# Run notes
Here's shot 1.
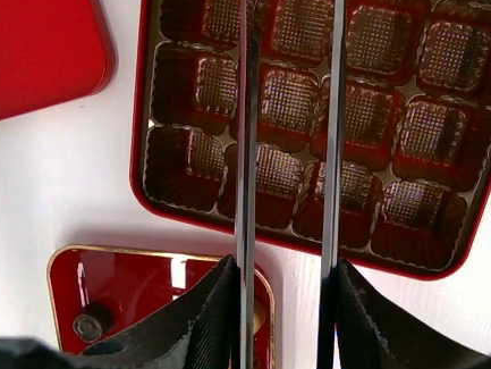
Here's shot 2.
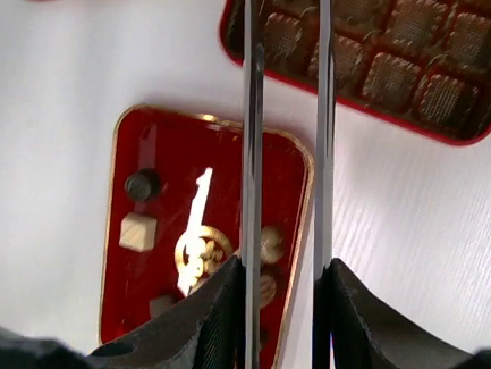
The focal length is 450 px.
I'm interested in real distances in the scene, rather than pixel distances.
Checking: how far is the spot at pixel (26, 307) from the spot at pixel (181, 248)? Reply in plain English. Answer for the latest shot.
Between the spot at pixel (26, 307) and the spot at pixel (181, 248), the distance is 191 mm.

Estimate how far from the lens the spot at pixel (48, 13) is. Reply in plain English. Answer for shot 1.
From where the picture was taken, the spot at pixel (48, 13) is about 294 mm away.

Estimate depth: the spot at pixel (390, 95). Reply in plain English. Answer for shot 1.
The scene depth at the spot at pixel (390, 95) is 246 mm.

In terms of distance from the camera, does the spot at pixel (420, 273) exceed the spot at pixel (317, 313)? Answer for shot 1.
no

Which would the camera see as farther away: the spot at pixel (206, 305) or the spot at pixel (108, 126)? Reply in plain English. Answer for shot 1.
Between the spot at pixel (108, 126) and the spot at pixel (206, 305), the one that lies farther from the camera is the spot at pixel (108, 126).

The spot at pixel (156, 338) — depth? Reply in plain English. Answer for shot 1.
From the look of it, the spot at pixel (156, 338) is 80 mm from the camera.

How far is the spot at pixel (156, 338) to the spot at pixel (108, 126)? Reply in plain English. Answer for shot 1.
Going straight from the spot at pixel (156, 338) to the spot at pixel (108, 126) covers 247 mm.

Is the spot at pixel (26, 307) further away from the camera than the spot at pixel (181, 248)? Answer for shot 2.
yes

